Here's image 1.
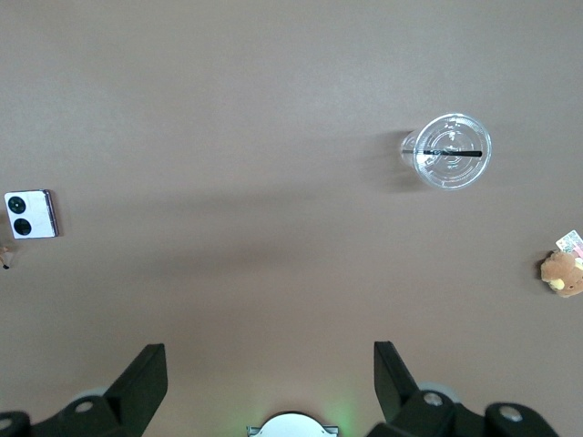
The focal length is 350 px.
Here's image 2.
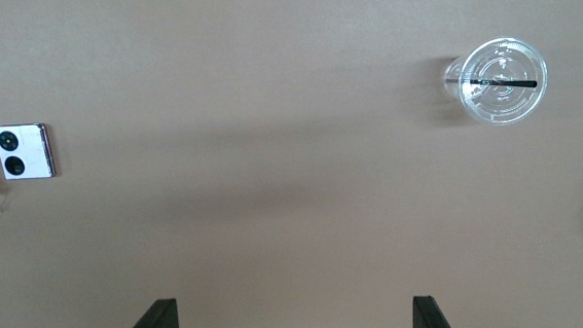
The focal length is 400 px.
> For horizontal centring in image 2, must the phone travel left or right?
right
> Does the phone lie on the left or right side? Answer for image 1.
left
